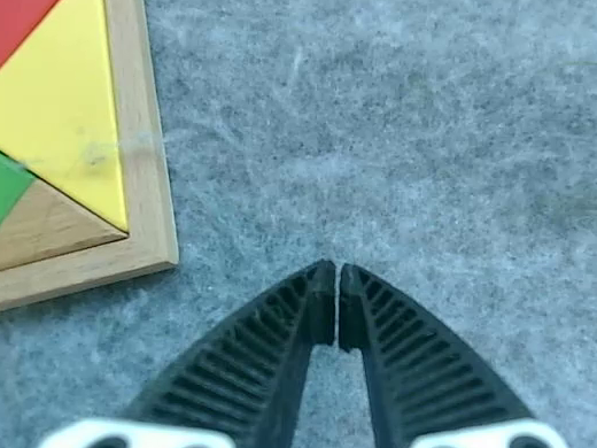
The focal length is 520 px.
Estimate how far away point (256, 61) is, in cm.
16.7
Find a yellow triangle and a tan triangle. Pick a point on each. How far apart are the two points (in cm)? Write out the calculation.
Yellow triangle: pixel (51, 115), depth ≈ 15.7 cm
Tan triangle: pixel (46, 226), depth ≈ 14.7 cm
Offset in the image plane ≈ 3.3 cm
Depth offset = 15.7 - 14.7 = 1.0 cm
Straight-line distance = √(offset in the image plane² + depth offset²) = √(3.3² + 1.0²) = 3.4 cm
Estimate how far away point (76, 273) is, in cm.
14.3
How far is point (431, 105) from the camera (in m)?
0.159
